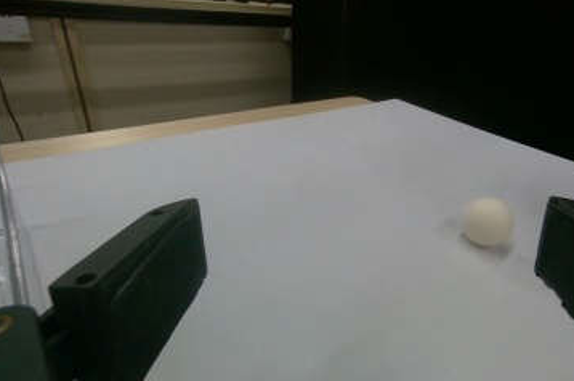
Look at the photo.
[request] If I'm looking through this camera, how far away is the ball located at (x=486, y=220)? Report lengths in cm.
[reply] 27.1
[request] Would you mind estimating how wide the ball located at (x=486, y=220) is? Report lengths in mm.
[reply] 36
